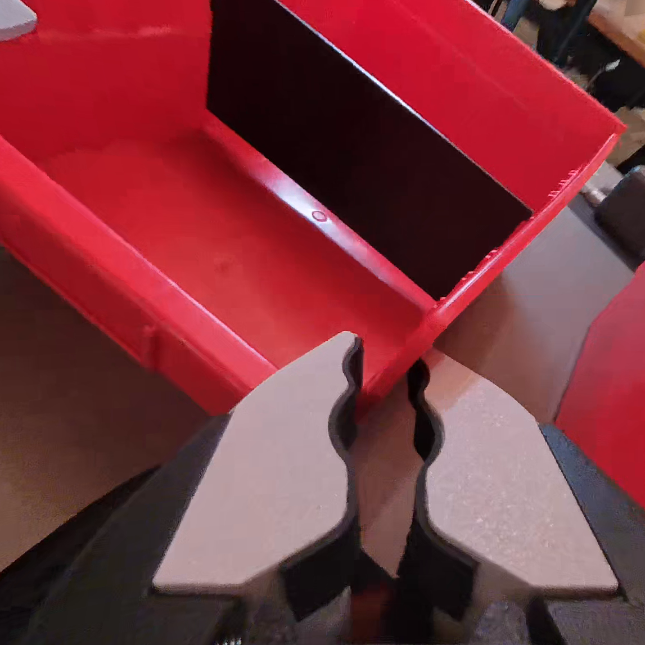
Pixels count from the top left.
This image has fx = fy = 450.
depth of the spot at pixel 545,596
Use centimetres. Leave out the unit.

5.5

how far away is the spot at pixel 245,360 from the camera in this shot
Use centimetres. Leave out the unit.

13.0

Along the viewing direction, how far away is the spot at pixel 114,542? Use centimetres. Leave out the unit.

7.1

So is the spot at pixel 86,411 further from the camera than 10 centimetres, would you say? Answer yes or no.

Yes.

